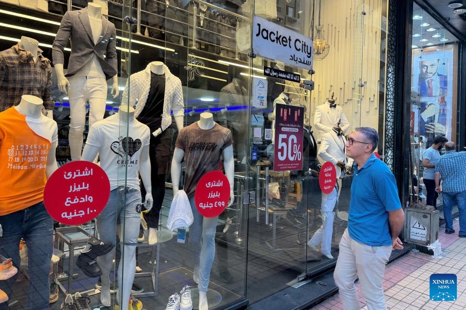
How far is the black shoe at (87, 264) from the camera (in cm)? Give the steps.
Edges: (79, 254), (98, 276)
Real size across the view ≈ 17.7 cm
Size in pixels = √((98 - 79)² + (276 - 254)²) = 29 px
Focal length ≈ 340 px
Distance from the camera = focal length × real size / size in pixels = 340 × 17.7 / 29 = 207.5 cm
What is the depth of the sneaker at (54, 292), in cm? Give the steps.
Edges: (53, 281), (52, 303)
Real size across the view ≈ 12.7 cm
Size in pixels = √((53 - 52)² + (303 - 281)²) = 22 px
Distance from the camera = focal length × real size / size in pixels = 340 × 12.7 / 22 = 196.3 cm
